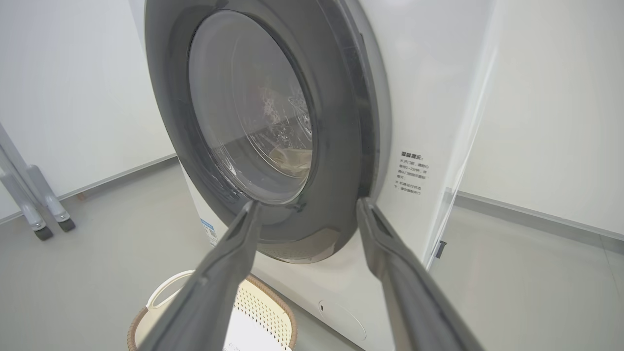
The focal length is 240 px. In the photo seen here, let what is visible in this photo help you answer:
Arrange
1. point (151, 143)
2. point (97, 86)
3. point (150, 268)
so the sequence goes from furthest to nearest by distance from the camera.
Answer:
point (151, 143) → point (97, 86) → point (150, 268)

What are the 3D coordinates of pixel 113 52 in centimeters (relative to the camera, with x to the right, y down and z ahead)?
(-76.9, -47.8, 90.5)

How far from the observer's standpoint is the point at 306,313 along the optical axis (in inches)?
23.50

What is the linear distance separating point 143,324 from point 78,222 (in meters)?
0.731

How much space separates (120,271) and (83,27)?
0.844m

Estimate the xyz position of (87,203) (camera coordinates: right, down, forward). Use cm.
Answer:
(-94.7, 11.7, 99.2)

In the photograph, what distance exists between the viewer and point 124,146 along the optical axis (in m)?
1.081

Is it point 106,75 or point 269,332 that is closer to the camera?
point 269,332

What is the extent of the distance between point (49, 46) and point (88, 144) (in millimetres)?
370

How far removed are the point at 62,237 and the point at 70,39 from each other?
0.685 m

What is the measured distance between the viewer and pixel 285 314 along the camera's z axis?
45.4 cm

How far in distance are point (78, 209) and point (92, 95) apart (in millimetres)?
464

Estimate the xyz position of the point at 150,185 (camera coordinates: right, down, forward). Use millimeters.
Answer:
(-755, 47, 1124)

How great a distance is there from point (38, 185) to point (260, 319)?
969mm

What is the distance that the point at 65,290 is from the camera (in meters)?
0.638

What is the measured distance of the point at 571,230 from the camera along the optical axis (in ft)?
1.985

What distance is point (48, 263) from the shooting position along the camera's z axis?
0.716 meters

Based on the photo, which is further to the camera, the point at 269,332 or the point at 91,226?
the point at 91,226

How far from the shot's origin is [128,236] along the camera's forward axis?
2.731 ft

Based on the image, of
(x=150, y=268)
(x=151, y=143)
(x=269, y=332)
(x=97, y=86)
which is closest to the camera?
(x=269, y=332)

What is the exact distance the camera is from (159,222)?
0.899 metres

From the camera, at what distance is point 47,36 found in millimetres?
733

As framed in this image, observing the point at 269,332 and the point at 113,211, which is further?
the point at 113,211
